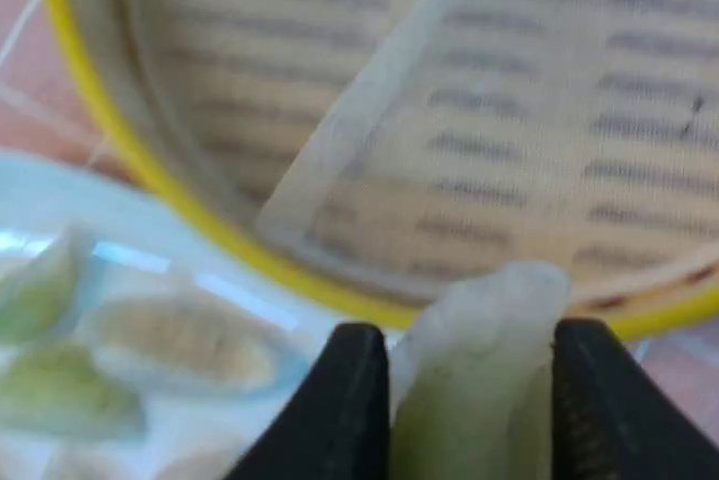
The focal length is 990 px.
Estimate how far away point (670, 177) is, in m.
0.280
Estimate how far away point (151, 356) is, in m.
0.300
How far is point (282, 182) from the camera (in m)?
0.289
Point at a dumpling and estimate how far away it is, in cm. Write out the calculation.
Pixel: (47, 394)
Opposite edges: (52, 434), (68, 343)
Size in pixels = sqrt((68 - 52)^2 + (434 - 343)^2) = 92 px
True size ≈ 2.7 cm
Distance = focal length * true size / size in pixels = 990 * 2.7 / 92 = 29.1 cm
